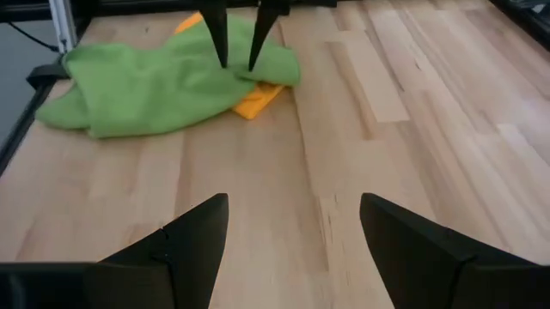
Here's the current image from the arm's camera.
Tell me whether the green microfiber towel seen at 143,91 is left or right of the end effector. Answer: Hmm, left.
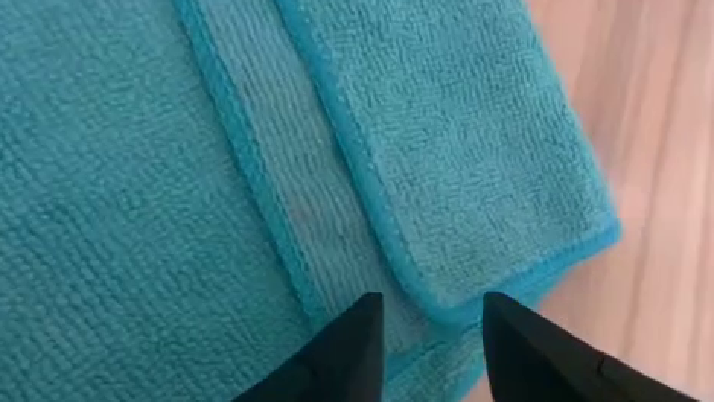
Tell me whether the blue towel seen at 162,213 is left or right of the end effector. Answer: Hmm, left.
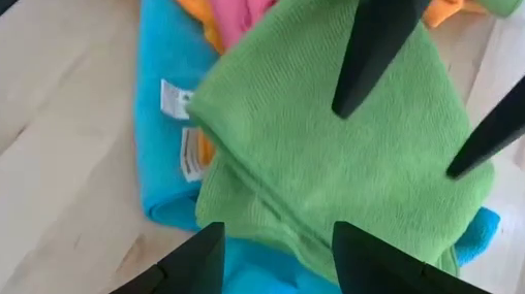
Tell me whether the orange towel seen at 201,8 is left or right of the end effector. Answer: Hmm, left.
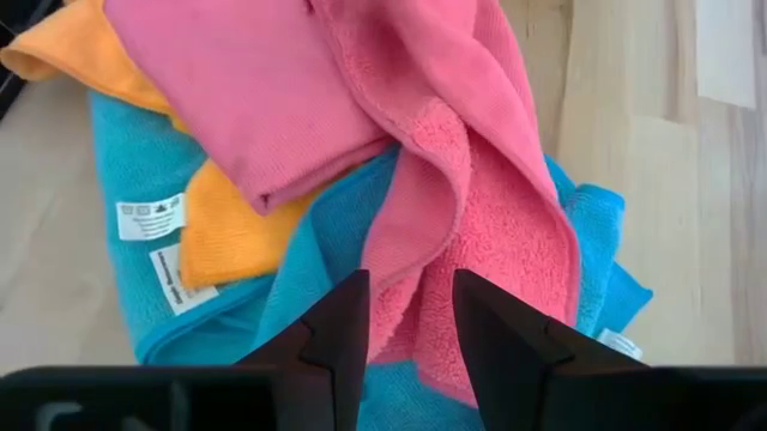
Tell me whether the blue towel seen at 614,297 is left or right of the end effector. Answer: Hmm, right.
